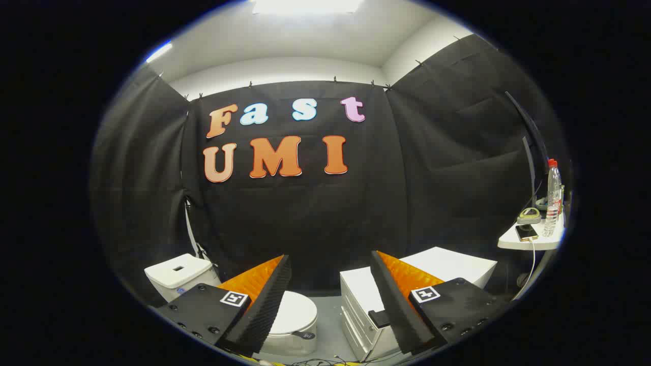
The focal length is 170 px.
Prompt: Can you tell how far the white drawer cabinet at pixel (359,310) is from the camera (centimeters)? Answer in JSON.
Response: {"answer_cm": 36.2}

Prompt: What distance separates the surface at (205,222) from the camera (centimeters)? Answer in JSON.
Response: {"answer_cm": 113.3}

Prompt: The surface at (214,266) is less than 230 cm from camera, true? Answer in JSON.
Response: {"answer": true}

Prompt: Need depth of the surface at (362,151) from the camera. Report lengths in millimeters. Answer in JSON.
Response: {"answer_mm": 1202}

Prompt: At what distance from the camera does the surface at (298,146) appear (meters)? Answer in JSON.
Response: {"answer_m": 1.145}

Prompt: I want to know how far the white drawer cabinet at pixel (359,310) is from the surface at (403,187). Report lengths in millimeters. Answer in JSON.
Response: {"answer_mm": 1058}

